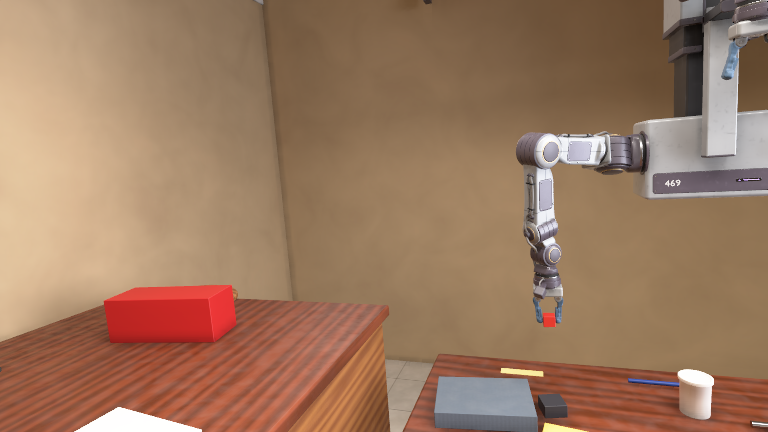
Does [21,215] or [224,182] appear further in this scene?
[224,182]

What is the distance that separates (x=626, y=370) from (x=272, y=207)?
8.003 feet

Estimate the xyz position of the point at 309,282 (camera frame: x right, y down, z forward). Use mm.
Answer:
(-568, 507, 3293)

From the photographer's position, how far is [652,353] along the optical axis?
259.0 cm

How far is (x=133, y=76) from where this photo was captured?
2.071 m

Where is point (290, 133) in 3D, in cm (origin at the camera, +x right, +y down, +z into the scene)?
(-68.5, -60.4, 316.1)

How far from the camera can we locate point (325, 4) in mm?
2933

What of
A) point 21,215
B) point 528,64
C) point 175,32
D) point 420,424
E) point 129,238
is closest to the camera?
point 420,424

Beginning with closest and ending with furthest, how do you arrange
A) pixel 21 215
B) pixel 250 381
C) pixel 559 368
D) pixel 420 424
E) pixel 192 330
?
pixel 250 381 < pixel 420 424 < pixel 192 330 < pixel 559 368 < pixel 21 215

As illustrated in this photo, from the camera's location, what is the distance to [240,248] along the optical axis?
278.7cm

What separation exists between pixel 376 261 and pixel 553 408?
6.616ft

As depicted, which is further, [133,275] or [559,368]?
[133,275]

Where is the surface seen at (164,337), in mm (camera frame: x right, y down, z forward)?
(-680, 376, 1337)

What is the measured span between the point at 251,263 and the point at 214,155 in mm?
757

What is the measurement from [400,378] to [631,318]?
148.6 cm

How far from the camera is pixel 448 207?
9.390 feet

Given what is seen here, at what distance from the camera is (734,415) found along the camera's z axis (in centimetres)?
110.4

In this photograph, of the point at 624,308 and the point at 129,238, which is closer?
the point at 129,238

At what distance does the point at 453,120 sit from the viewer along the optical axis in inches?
109.04

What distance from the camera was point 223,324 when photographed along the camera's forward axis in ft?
4.488

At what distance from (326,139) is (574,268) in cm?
185.4

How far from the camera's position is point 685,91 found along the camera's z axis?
110.0 centimetres

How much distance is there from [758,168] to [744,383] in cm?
64.1
